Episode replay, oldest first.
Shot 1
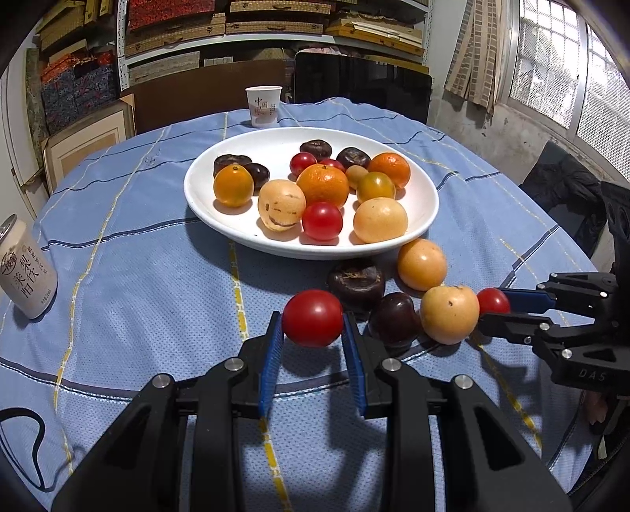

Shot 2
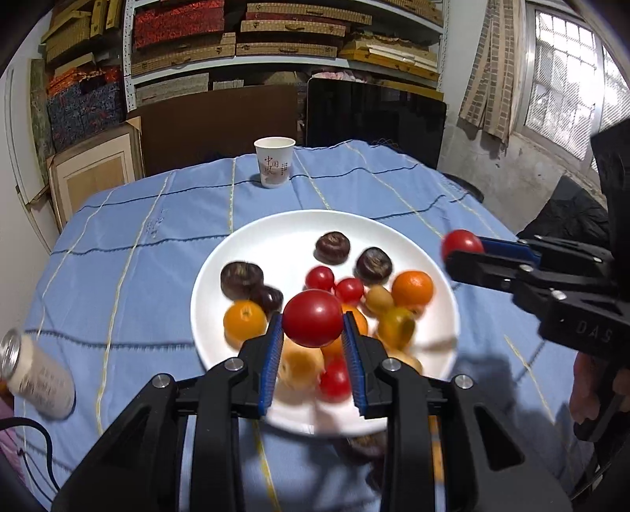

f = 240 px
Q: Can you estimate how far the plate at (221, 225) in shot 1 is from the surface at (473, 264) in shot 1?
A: 8.8 inches
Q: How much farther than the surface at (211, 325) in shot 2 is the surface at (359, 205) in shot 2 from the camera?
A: 8.2 inches
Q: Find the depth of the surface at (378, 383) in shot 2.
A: 2.8 inches
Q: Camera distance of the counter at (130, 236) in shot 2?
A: 12.1 inches
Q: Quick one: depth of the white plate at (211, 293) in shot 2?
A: 8.4 inches
